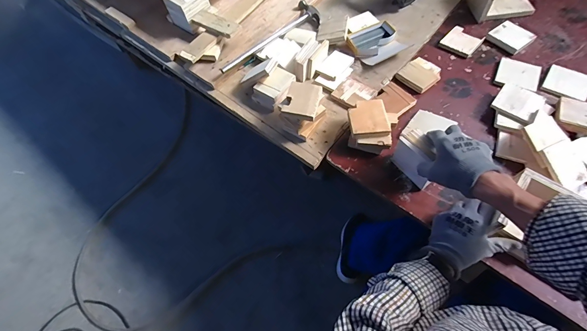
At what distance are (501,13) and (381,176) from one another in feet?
2.21

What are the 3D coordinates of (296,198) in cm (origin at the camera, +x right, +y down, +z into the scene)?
(1.2, 14.8, 134.5)

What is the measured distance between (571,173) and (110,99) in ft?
6.07

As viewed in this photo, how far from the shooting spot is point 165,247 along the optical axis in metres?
1.21

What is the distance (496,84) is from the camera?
2.436 feet

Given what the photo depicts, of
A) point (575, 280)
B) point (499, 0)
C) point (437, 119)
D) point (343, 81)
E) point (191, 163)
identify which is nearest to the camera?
point (575, 280)

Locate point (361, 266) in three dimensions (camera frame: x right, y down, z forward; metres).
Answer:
(0.238, 0.356, 1.044)

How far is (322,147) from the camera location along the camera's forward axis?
2.253ft

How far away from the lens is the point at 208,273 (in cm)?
122.8

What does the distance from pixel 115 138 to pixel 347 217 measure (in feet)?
4.00

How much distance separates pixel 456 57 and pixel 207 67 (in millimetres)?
669

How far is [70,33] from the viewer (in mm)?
1738

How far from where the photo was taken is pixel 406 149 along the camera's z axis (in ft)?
1.89

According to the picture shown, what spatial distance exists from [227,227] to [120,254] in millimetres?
433

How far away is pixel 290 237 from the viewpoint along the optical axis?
4.191 ft

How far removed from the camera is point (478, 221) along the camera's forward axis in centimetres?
50.5

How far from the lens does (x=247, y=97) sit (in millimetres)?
768

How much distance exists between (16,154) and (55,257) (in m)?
0.62

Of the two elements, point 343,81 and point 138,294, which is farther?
point 138,294

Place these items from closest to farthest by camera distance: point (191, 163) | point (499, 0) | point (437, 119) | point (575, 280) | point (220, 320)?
point (575, 280)
point (437, 119)
point (499, 0)
point (220, 320)
point (191, 163)

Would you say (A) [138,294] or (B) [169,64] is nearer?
(B) [169,64]

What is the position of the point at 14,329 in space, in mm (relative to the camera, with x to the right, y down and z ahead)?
(-1021, 601, 1085)
